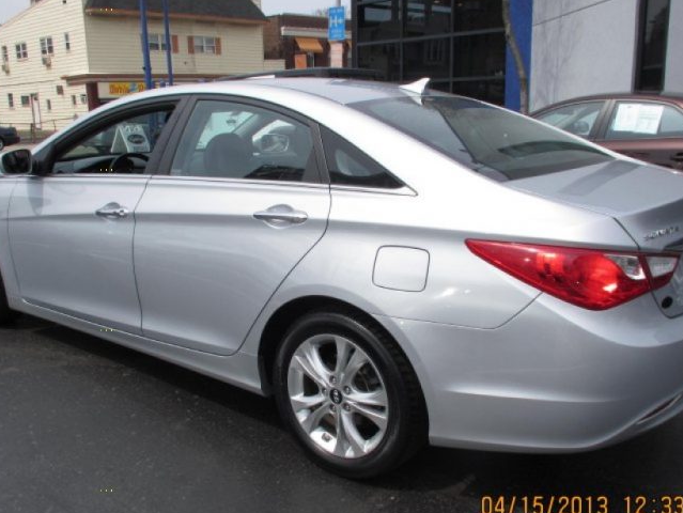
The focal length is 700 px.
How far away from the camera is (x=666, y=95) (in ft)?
22.4

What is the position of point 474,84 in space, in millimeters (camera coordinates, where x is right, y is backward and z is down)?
(3157, -16882, -4091)

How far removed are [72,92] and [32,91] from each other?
4701mm

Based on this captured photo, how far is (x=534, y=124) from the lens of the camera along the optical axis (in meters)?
3.63

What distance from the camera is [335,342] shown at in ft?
9.11

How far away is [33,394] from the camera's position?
3.68m

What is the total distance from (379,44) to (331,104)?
16306 millimetres

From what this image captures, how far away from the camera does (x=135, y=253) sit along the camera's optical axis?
3417 millimetres

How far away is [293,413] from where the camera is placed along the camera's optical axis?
9.66ft

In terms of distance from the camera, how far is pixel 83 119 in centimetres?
391

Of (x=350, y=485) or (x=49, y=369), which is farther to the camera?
(x=49, y=369)

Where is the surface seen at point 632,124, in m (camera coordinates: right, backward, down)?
(2.81, -6.88, -1.27)

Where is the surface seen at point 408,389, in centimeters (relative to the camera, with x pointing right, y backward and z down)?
(25, -256, 49)

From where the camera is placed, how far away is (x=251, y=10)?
160ft

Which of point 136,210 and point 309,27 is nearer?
point 136,210

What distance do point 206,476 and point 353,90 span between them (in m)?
1.88

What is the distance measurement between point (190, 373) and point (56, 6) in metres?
46.0

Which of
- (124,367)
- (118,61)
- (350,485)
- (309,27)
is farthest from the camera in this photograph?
(309,27)

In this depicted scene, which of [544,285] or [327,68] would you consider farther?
[327,68]

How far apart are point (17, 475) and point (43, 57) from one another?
4785cm

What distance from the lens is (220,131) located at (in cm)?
335

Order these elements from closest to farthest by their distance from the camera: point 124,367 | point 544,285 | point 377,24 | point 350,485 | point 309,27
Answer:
point 544,285 → point 350,485 → point 124,367 → point 377,24 → point 309,27

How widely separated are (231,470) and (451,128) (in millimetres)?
1750
